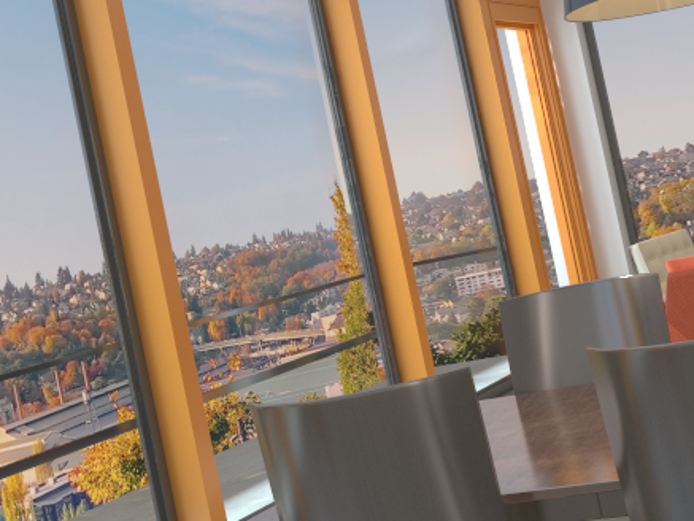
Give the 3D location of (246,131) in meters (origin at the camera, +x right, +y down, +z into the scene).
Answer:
(-0.50, -0.65, 7.11)

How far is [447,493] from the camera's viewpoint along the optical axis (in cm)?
253

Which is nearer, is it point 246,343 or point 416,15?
point 246,343

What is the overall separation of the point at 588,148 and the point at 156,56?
196 inches

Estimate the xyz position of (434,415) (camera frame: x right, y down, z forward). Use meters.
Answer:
(0.16, 0.27, 2.52)

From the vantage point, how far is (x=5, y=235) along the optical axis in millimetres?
5510

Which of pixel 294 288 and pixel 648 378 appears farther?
pixel 294 288

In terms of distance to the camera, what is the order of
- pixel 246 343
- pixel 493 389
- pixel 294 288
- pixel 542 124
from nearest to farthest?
pixel 246 343, pixel 294 288, pixel 493 389, pixel 542 124

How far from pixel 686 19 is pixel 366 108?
3.65 m

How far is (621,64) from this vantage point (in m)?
10.7

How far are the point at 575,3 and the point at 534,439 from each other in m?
0.97

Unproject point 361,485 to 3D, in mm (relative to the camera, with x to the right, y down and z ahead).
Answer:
(28, 397, 2543)

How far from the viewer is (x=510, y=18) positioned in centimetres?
1009

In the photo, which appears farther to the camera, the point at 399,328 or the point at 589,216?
the point at 589,216

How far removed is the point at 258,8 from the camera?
7403 mm

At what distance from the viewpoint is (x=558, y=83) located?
426 inches

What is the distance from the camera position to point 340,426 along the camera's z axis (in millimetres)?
2530

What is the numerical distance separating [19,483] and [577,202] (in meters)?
6.17

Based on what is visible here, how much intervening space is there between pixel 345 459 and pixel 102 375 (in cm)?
347

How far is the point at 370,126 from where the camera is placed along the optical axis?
7.92 metres

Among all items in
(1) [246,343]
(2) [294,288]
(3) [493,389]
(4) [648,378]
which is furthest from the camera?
(3) [493,389]

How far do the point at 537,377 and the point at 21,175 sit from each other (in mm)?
2558

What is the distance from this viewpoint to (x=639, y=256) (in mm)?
7944
